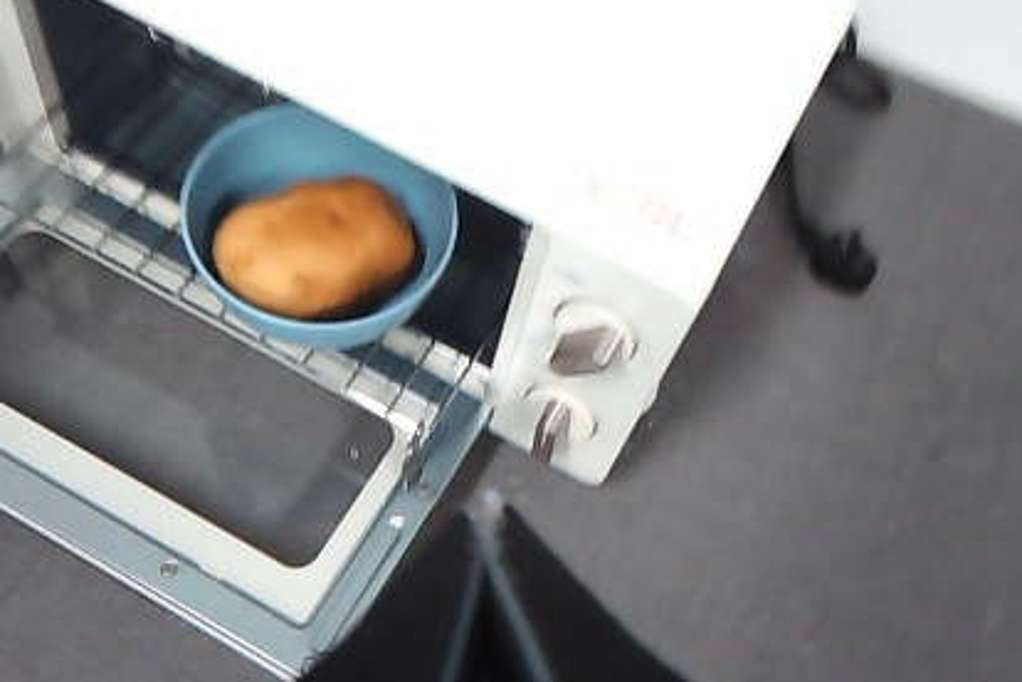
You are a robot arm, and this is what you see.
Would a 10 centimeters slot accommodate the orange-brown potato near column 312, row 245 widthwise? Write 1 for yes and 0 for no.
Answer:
1
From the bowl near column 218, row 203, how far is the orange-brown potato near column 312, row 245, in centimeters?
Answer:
About 6.4 centimeters.
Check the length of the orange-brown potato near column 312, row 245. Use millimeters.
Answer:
About 85 millimeters.
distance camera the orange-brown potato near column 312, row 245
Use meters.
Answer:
About 0.470 meters.
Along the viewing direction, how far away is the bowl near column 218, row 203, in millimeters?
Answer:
About 505 millimeters.
